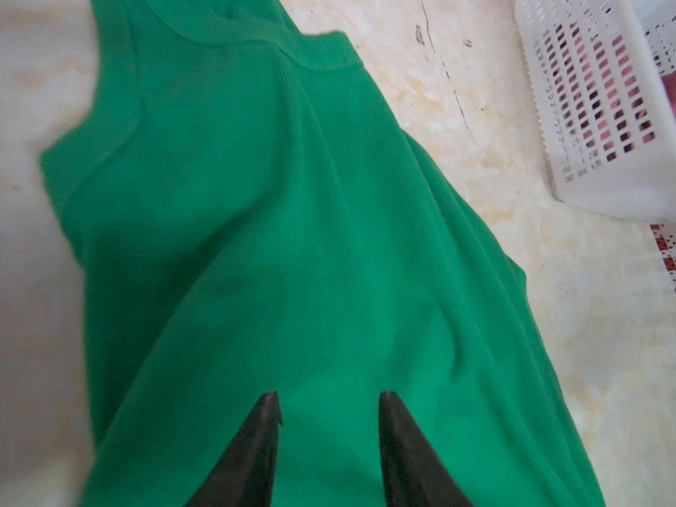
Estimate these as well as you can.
Q: Would you say the white basket at [582, 120] is less than 550 mm from the gripper's fingertips? Reply YES or NO.
A: YES
